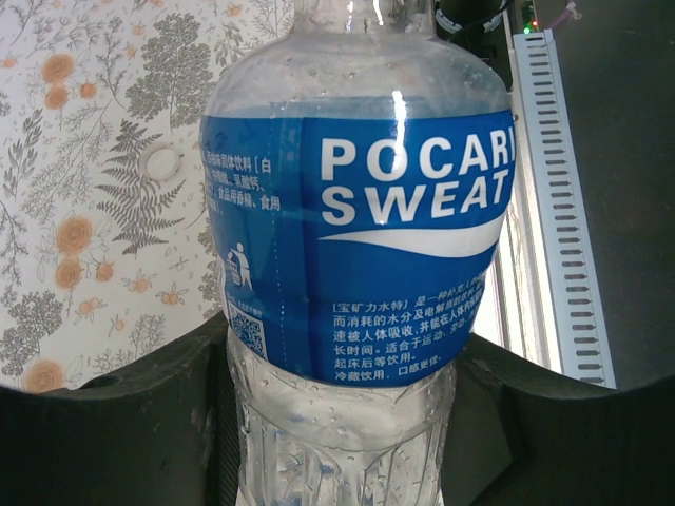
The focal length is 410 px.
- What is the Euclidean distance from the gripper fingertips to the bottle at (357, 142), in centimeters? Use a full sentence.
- The gap from the gripper tips to the bottle is around 9.7 centimeters.
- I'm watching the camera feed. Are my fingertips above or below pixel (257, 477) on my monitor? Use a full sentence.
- The fingertips appear above pixel (257, 477) in the shot.
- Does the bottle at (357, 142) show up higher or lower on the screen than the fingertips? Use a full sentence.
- In the image, the bottle at (357, 142) appears higher than the fingertips.
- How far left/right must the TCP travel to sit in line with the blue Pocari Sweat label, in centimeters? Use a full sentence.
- The left/right displacement of the blue Pocari Sweat label relative to the tool tip is 0.3 centimeters right.
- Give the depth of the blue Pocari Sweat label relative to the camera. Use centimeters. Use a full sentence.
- Looking through the camera, the blue Pocari Sweat label is about 6.2 centimeters away.
